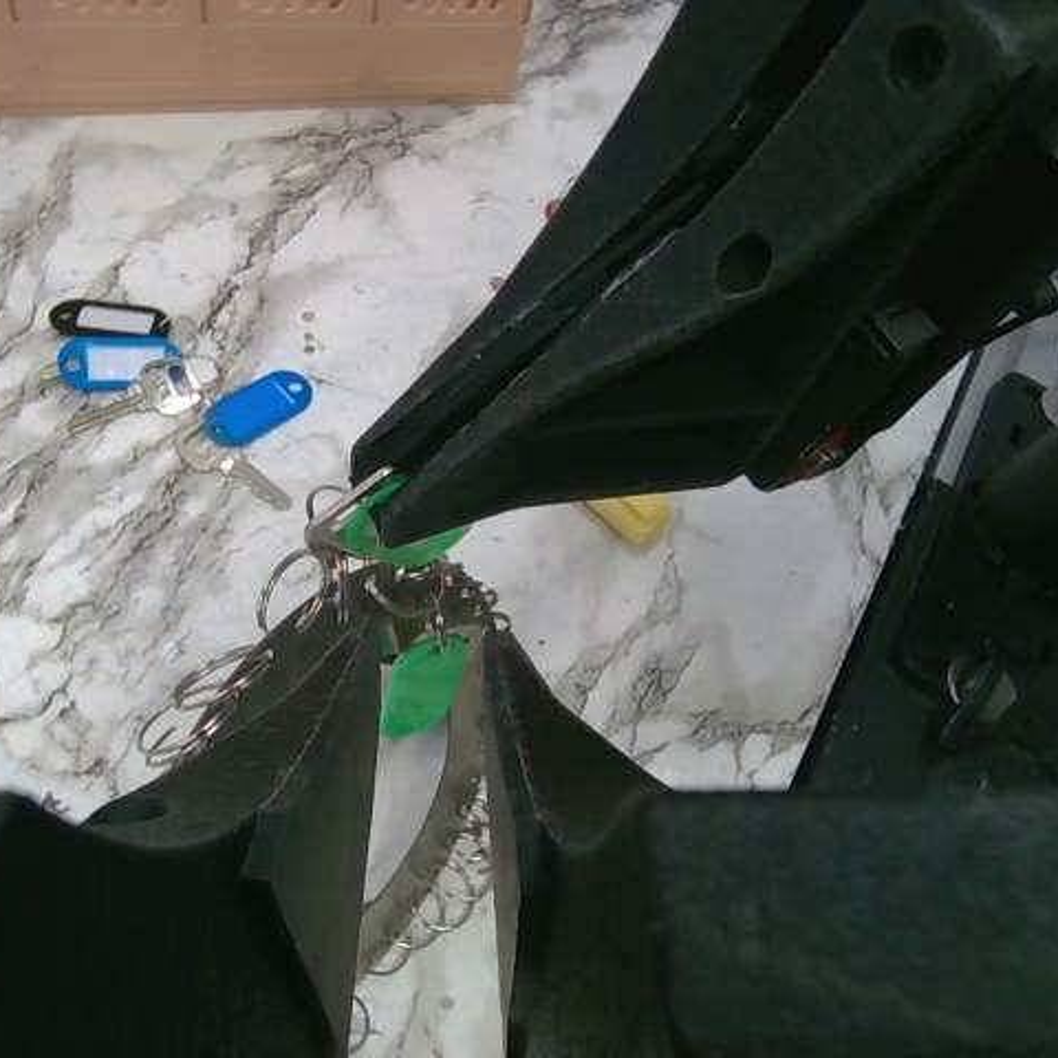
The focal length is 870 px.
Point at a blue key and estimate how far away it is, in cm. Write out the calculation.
Position in the image: (254, 408)
Opposite edges: (207, 433), (308, 383)
Span in pixels = √((308 − 207)² + (433 − 383)²) = 113 px
Real span ≈ 4.8 cm
Depth = focal length × real span / span in pixels = 870 × 4.8 / 113 = 37.0 cm
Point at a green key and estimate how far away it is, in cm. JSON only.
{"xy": [426, 677], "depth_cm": 22.8}
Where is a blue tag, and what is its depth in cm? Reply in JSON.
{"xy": [93, 364], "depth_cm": 34.8}
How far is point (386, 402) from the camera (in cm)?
37.3
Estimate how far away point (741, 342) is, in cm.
16.4
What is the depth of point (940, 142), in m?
0.11
